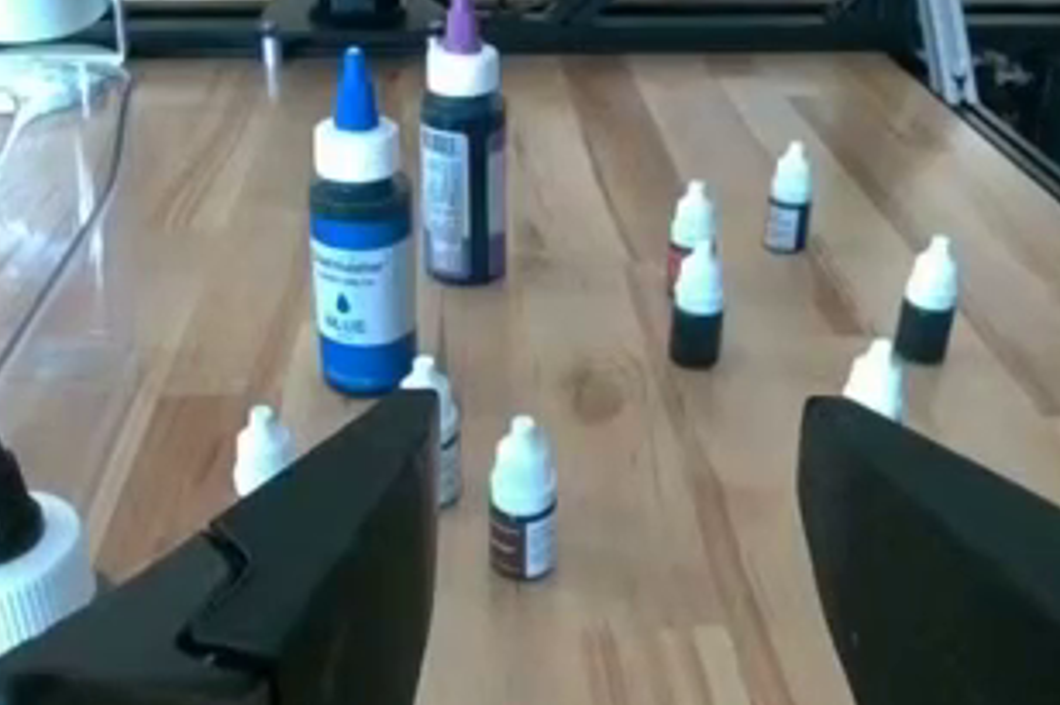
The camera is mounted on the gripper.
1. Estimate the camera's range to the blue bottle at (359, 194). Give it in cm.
Around 36.1 cm.
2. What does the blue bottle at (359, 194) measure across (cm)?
3.3 cm, roughly.
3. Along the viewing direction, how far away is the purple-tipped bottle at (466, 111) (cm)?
43.5 cm or so.
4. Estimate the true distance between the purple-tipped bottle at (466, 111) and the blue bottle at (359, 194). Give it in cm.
I get 8.7 cm.
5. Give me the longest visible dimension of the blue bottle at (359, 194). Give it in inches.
Around 4.6 in, longest side.
